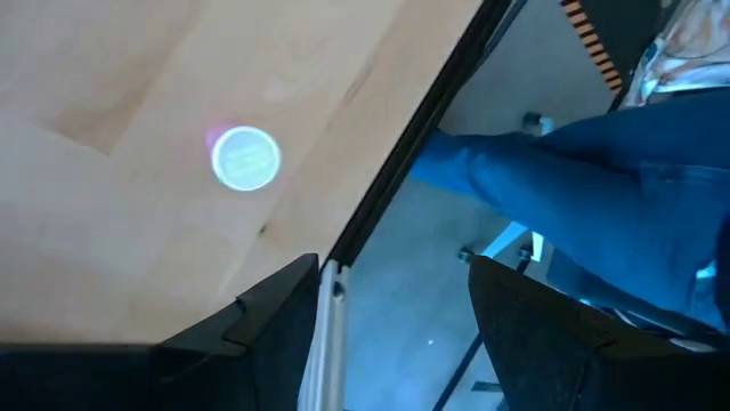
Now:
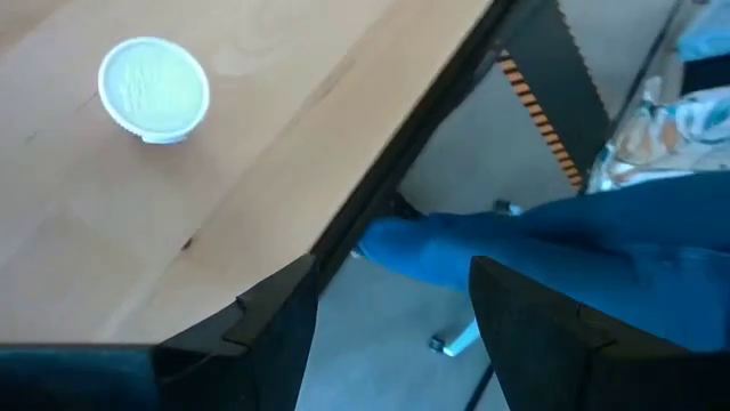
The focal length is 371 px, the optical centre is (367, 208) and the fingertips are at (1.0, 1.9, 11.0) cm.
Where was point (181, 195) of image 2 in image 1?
[254, 197]
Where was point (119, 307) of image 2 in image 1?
[223, 277]
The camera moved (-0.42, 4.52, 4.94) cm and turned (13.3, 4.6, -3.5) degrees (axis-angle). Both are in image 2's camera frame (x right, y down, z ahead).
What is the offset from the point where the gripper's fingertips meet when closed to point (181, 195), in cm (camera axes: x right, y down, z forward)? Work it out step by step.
Match in image 1: (254, 197)
Lens distortion: small
Without the rotation = (254, 197) rotated by (-13.3, -4.6, 3.5) degrees = (216, 277)
Disparity in y = 277 - 195 = 82 px
Pixels from centre = 277 - 208 = 69 px
Depth = (focal length * move down - pixels from centre * move ahead) / disparity = (371 * 4.52 - 69 * 4.94) / 82 = (1676.92 - 340.86) / 82 = 1336.06 / 82 = 16.3 cm
Right of the camera = (x - centre x) * depth / focal length = (181 - 367) * 16.3 / 371 = -8.2 cm
Down from the camera = (y - centre y) * depth / focal length = (195 - 208) * 16.3 / 371 = -0.6 cm
Offset = (right, down, depth) - fingertips = (-8.2, -0.6, 16.3) - (1.0, 1.9, 11.0) = (-9.2, -2.5, 5.3) cm
Between the fingers? no
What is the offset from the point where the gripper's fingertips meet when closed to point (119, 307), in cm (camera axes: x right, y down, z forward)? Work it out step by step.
Match in image 1: (223, 277)
Lens distortion: small
Without the rotation = (223, 277) rotated by (-13.3, -4.6, 3.5) degrees = (168, 365)
Disparity in y = 365 - 307 = 58 px
Pixels from centre = 365 - 208 = 157 px
Depth = (focal length * move down - pixels from centre * move ahead) / disparity = (371 * 4.52 - 157 * 4.94) / 58 = (1676.92 - 775.58) / 58 = 901.34 / 58 = 15.5 cm
Right of the camera ~ -10.5 cm
Down from the camera ~ 4.2 cm
Offset = (right, down, depth) - fingertips = (-10.5, 4.2, 15.5) - (1.0, 1.9, 11.0) = (-11.5, 2.3, 4.5) cm
Between the fingers? no
